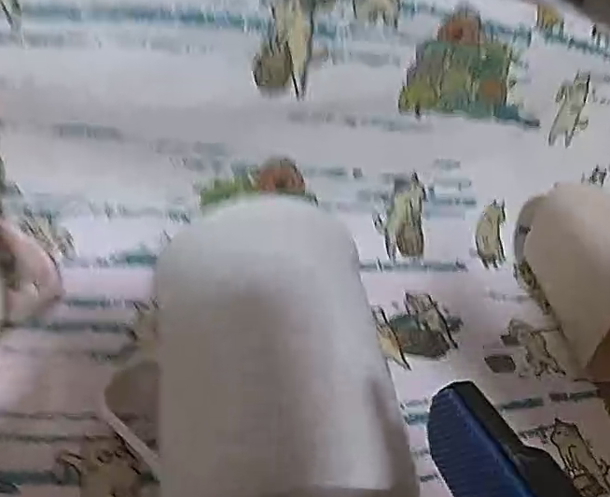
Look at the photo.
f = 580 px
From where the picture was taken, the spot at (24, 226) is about 11 inches away.
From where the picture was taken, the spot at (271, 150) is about 11 inches away.
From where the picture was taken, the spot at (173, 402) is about 7 inches away.
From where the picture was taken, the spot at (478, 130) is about 13 inches away.
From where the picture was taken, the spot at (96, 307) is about 10 inches away.
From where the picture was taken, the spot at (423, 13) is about 10 inches away.
